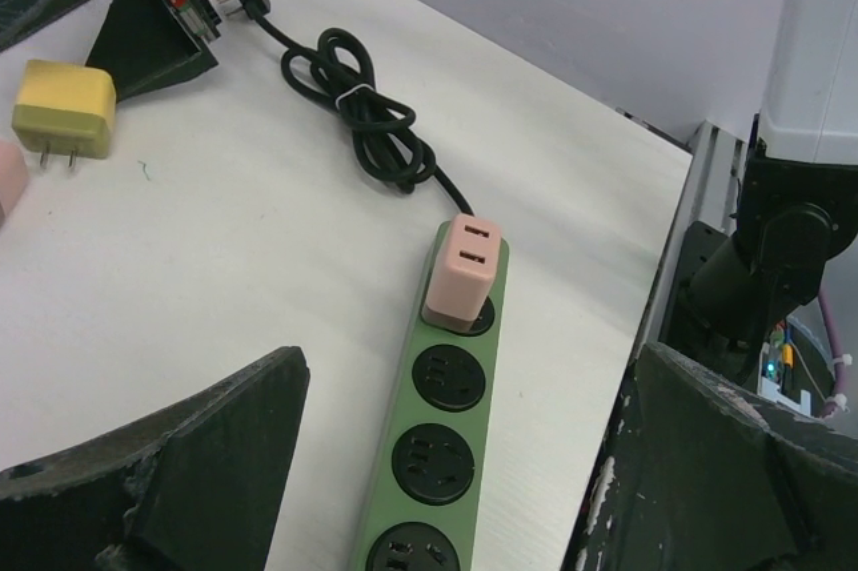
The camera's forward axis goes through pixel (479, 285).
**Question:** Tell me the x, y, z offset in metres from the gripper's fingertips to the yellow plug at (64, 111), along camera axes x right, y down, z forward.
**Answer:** (-0.222, -0.113, 0.158)

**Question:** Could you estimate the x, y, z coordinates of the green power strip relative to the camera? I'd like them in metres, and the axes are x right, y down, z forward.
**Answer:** (-0.025, 0.103, 0.223)

